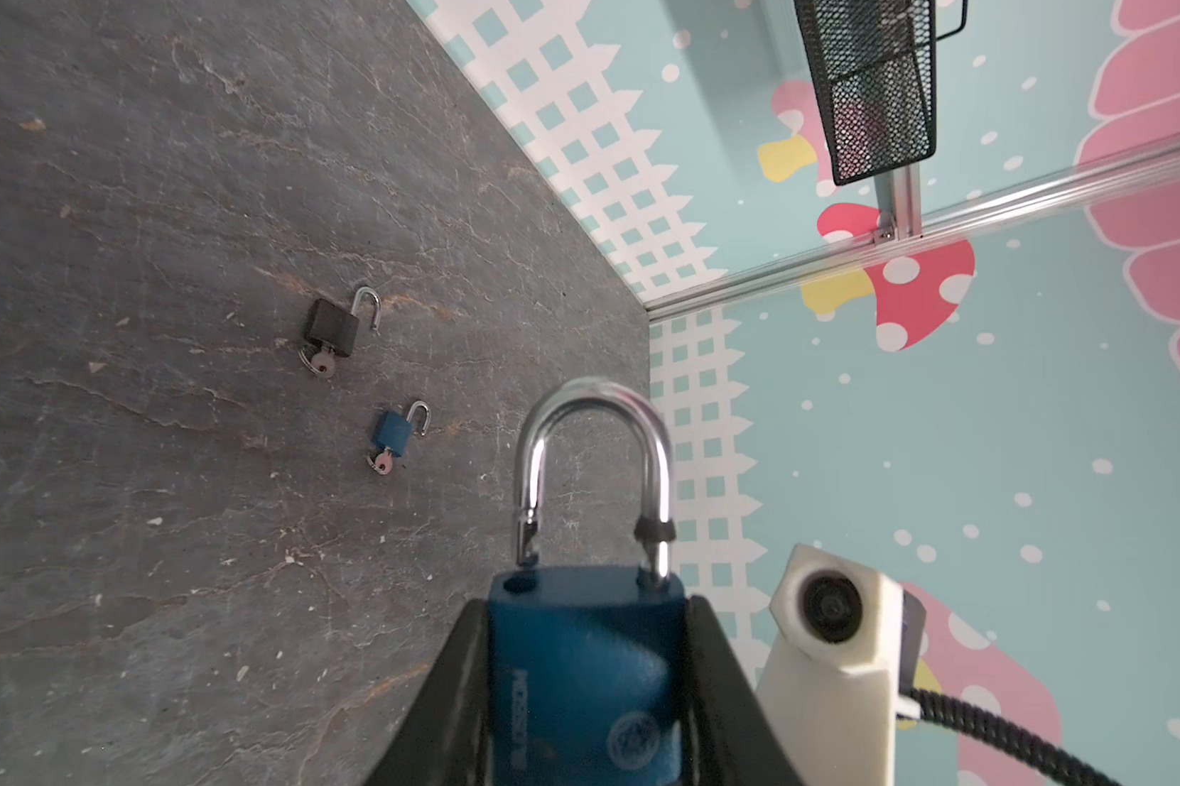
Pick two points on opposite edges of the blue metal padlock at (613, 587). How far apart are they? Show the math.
Actual span ≈ 3.6 cm
Endpoints: (491, 587), (682, 587)
Span in pixels = 682 - 491 = 191 px
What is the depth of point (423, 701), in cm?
6.7
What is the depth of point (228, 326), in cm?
28.4
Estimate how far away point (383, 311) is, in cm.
38.4
